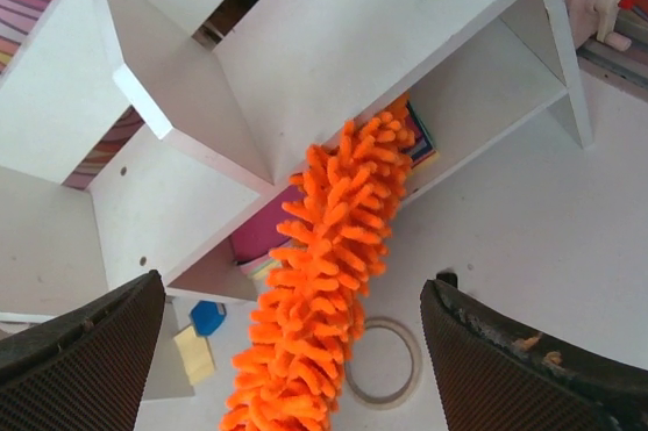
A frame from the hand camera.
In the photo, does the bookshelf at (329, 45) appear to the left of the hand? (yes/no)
No

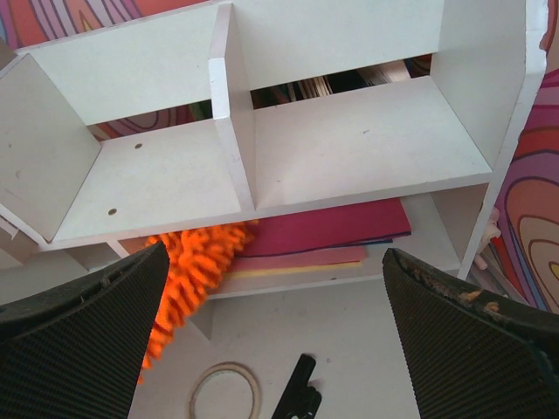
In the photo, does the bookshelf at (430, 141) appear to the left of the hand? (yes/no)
No

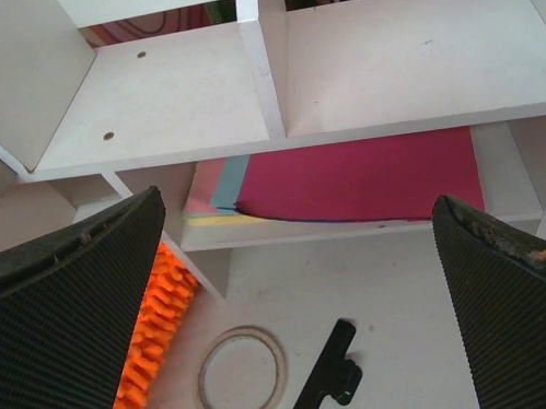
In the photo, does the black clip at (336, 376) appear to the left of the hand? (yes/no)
No

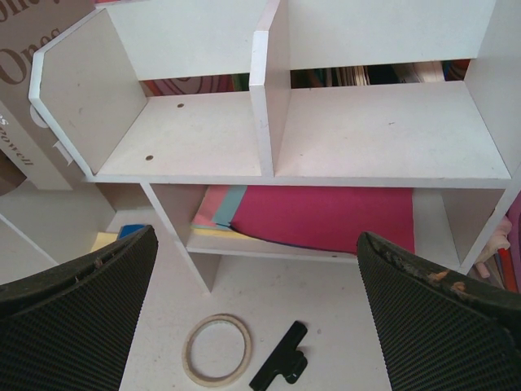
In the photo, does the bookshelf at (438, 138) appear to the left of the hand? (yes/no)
No

